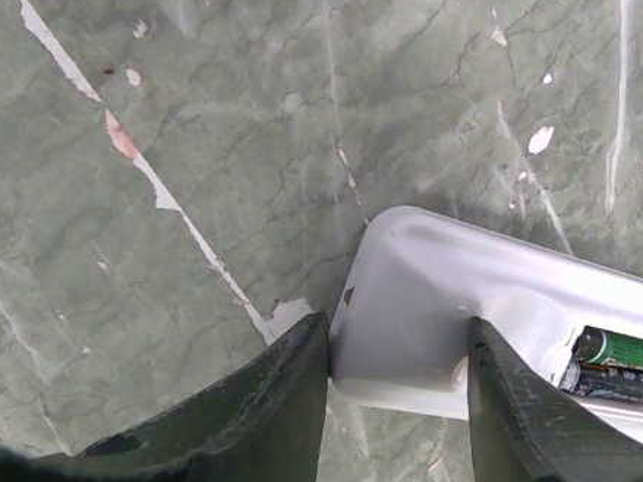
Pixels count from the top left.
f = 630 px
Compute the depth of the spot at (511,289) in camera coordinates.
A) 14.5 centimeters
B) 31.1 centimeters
A) 14.5 centimeters
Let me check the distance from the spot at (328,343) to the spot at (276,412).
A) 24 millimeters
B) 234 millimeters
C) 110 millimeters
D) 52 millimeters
D) 52 millimeters
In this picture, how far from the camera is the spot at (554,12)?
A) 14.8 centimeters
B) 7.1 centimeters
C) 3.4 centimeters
A) 14.8 centimeters
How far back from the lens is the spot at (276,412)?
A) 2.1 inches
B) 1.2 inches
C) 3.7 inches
C) 3.7 inches
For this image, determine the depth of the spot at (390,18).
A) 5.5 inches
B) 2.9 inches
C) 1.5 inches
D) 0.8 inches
A) 5.5 inches
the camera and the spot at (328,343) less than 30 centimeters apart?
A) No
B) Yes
B) Yes
